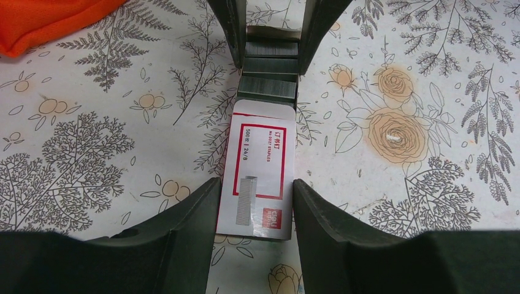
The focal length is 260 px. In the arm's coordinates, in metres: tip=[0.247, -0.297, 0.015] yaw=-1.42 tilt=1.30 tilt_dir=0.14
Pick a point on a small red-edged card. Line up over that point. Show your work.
Small red-edged card: at (255, 212)
Spot straight below the gripper: (257, 182)
Gap right in the image ~ -0.002 m
Gap up in the image ~ -0.017 m
Image right, in the arm's axes = (cos(yaw), sin(yaw)) = (cos(-1.42), sin(-1.42)) = (0.150, -0.989)
Image up, in the arm's axes = (-sin(yaw), cos(yaw)) = (0.989, 0.150)
Move = gap right * image right + gap up * image up = -0.002 * (0.150, -0.989) + (-0.017) * (0.989, 0.150) = (-0.017, -0.001) m
Target = tip + move = (0.247, -0.297) + (-0.017, -0.001) = (0.230, -0.298) m
Distance to move = sqrt((-0.017)**2 + (-0.001)**2) = 0.017 m
Lined up to begin with (within 0.02 m)? 0.017 < 0.02, so yes
